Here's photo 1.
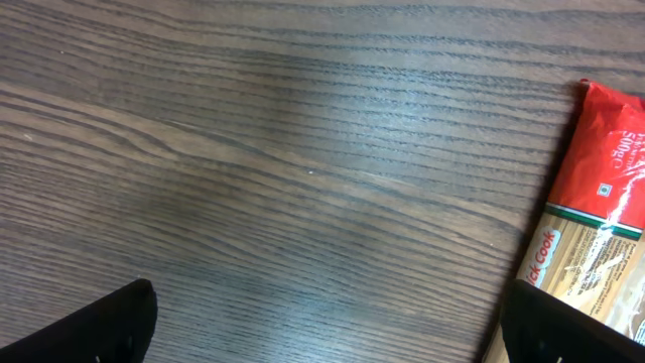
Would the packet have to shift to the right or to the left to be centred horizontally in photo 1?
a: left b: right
a
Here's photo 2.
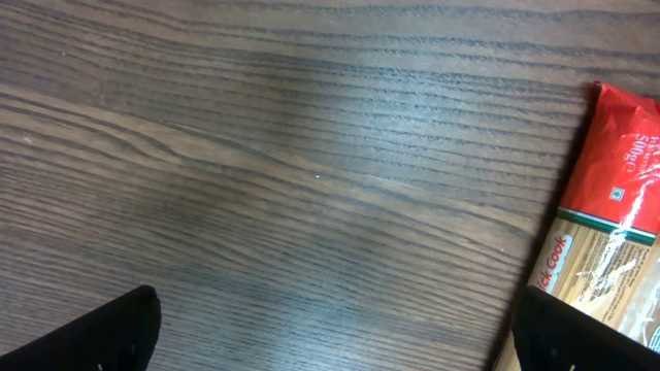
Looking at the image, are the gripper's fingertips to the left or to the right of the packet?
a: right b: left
b
